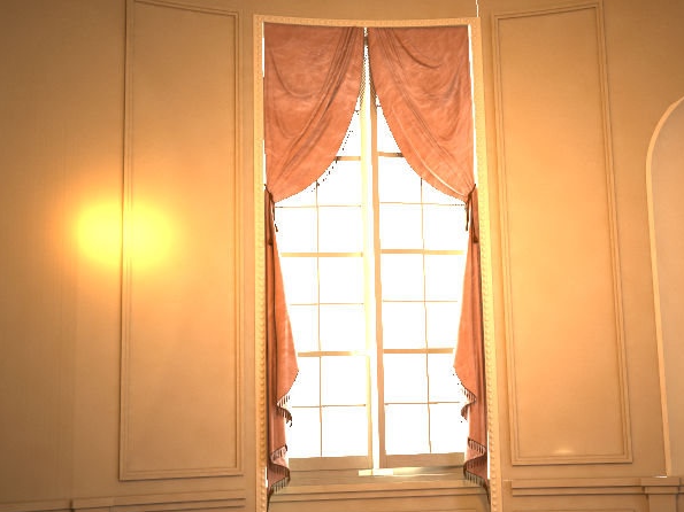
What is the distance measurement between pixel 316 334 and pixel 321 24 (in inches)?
76.6

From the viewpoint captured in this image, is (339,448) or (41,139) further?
(339,448)

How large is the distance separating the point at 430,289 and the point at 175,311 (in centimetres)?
157

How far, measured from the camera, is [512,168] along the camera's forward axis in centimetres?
623

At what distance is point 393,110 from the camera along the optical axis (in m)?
6.37

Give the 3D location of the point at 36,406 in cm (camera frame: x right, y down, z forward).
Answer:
(-160, 79, 546)

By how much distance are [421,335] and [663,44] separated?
2293 mm

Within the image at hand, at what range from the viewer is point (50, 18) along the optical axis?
19.2 feet

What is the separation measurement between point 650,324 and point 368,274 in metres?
1.74

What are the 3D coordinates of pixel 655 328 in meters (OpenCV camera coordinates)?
(1.81, 0.42, 5.79)

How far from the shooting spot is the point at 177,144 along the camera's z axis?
240 inches

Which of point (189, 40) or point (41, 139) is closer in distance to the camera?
point (41, 139)

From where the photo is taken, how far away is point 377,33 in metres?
6.49

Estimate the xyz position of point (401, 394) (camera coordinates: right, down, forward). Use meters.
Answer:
(0.37, 0.84, 6.19)

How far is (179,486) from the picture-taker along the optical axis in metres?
5.75

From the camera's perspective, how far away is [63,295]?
5.63 metres

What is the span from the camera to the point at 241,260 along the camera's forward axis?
6.07 metres

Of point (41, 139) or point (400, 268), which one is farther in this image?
point (400, 268)

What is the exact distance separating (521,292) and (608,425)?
3.07 ft

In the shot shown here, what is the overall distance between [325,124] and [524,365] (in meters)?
1.91

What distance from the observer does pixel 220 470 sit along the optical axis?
5.82 metres
